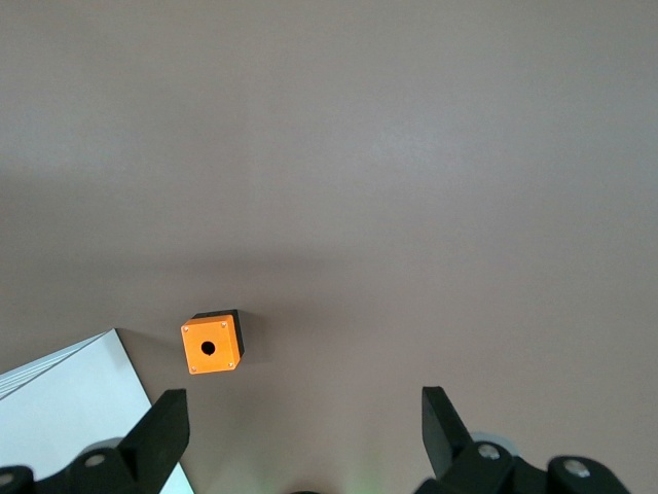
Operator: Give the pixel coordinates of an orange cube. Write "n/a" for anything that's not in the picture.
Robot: (211, 345)
